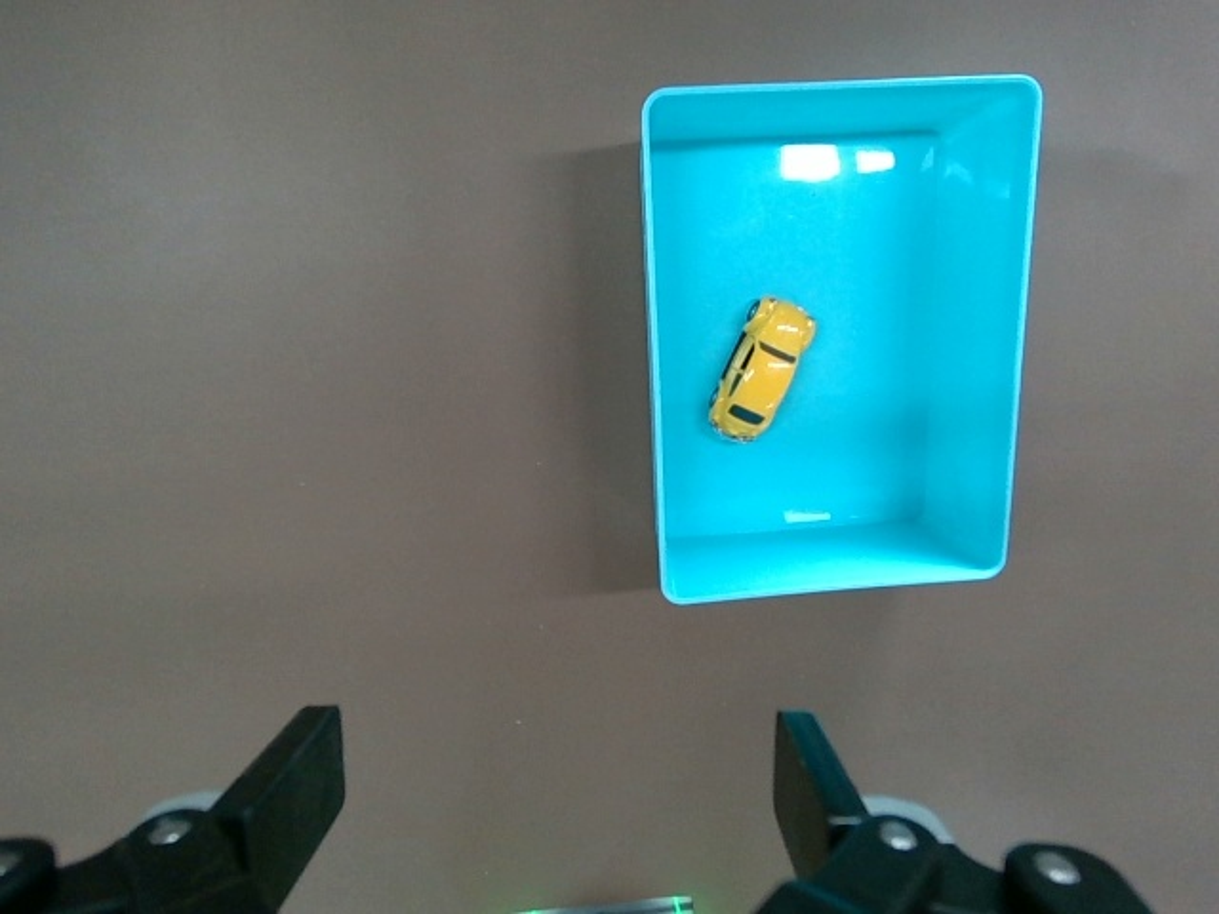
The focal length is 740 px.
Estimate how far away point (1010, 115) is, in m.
0.46
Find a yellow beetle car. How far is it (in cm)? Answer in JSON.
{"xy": [776, 334], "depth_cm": 53.0}
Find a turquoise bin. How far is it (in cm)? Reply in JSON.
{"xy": [869, 204], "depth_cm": 54.0}
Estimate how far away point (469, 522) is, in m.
0.58
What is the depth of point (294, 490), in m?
0.56
